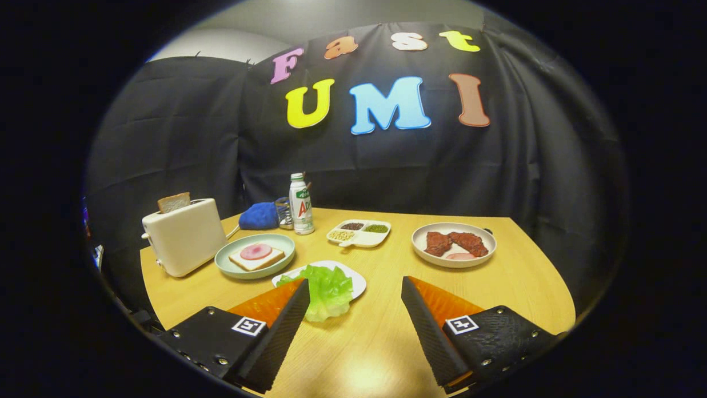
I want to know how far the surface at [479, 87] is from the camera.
423 mm

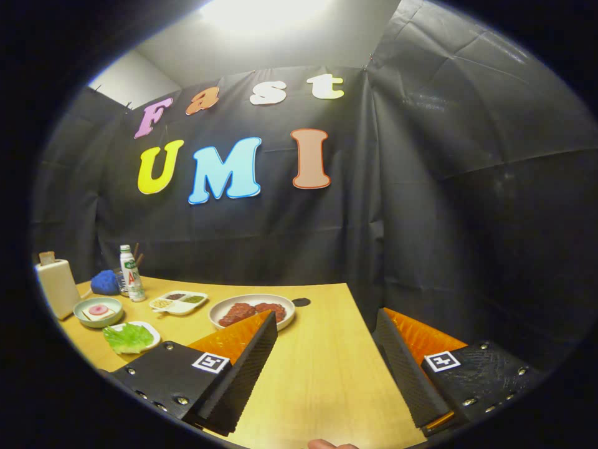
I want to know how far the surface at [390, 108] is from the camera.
520 mm

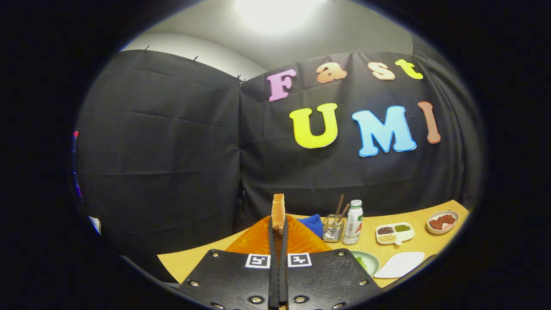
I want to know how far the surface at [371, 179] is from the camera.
636 mm

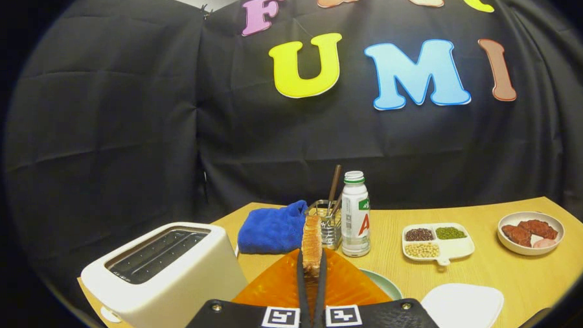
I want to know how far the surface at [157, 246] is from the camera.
209 mm

